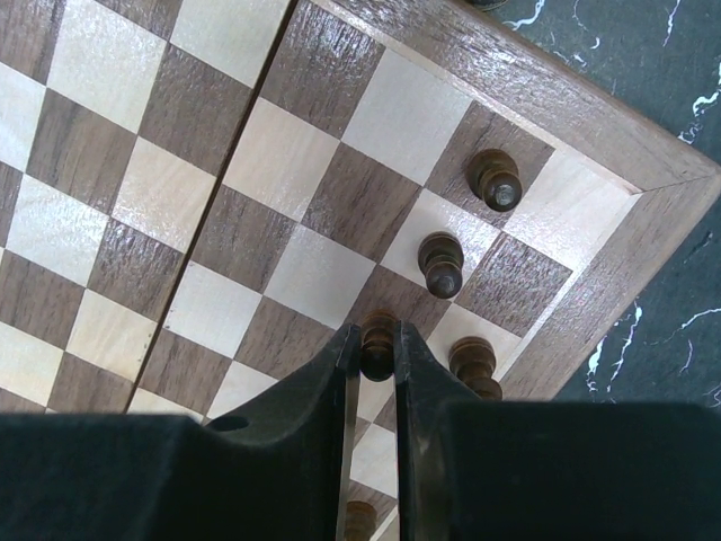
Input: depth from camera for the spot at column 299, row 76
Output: 5.8 in
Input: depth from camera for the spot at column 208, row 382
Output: 7.6 in
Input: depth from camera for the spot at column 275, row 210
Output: 6.5 in
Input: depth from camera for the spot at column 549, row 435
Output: 1.3 in
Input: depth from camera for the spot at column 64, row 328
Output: 7.5 in
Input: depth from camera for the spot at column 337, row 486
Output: 3.9 in
